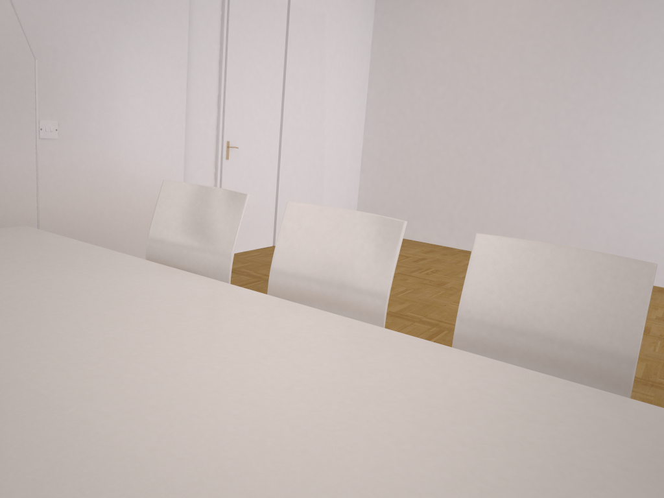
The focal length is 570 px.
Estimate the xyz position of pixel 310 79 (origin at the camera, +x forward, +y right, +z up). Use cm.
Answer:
(582, -21, 159)

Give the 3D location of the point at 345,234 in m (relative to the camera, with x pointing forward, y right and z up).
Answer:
(1.95, 0.05, 0.01)

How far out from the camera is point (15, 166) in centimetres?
334

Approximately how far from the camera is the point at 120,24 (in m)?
3.75

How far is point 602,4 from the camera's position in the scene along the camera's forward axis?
5322mm

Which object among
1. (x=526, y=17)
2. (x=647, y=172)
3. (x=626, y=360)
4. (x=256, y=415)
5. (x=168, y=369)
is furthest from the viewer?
(x=526, y=17)

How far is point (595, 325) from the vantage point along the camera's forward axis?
1.50 meters

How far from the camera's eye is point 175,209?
2368 millimetres

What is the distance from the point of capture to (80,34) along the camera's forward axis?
354 centimetres

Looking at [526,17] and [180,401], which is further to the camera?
[526,17]

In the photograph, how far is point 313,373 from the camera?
3.69 ft

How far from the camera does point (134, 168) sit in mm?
4031

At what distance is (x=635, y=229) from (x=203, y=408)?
5386 millimetres

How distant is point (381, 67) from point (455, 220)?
77.5 inches

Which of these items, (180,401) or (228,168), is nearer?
(180,401)

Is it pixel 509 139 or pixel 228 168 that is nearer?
pixel 228 168

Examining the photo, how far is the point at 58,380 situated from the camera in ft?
3.32

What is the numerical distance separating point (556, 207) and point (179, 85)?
3779mm

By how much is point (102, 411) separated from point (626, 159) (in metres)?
5.51

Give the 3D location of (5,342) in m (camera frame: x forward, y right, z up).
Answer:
(1.16, -0.66, -0.21)

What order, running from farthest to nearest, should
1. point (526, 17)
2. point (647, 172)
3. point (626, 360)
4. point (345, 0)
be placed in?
point (345, 0)
point (526, 17)
point (647, 172)
point (626, 360)

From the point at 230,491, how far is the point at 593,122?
5.59m

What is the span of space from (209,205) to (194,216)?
3.3 inches
